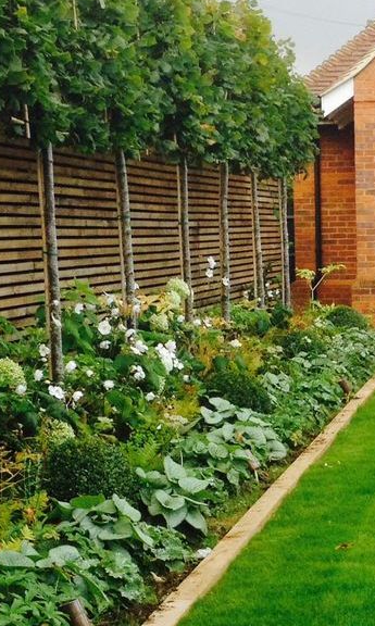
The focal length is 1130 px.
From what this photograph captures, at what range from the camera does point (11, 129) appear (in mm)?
7427

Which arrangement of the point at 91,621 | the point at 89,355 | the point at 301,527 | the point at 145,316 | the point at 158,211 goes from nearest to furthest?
the point at 91,621, the point at 301,527, the point at 89,355, the point at 145,316, the point at 158,211

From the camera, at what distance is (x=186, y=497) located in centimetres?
613

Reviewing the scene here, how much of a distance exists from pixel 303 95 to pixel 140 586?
11264 millimetres

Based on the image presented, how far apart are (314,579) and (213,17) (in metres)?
6.77

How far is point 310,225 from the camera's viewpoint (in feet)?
63.1

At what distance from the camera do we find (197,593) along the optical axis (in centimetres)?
514

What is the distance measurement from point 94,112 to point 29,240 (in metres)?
1.05

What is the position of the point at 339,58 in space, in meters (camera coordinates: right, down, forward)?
(2.92, -4.89, 21.78)

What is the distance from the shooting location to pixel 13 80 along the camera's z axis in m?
6.32

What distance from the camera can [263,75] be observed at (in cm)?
1243

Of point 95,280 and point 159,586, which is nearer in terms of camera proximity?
point 159,586

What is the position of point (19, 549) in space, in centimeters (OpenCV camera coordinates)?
(-72, 101, 481)

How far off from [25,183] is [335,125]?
11.6 m

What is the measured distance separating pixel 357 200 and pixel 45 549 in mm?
13030

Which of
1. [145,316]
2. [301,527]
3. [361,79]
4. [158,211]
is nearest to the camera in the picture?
[301,527]

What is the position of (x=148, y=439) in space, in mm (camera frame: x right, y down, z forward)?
(-239, 774, 6919)

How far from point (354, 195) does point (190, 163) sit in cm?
744

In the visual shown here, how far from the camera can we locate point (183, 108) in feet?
33.2

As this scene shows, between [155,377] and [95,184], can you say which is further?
[95,184]

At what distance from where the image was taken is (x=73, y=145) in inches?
337

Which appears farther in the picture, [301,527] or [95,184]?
[95,184]

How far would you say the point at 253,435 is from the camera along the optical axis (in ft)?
25.8
